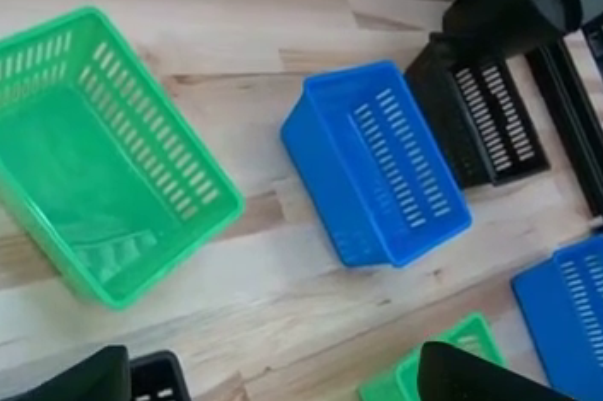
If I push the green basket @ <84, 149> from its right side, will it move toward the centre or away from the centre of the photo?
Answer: Away from the centre.
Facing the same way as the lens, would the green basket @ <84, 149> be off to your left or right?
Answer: Left.
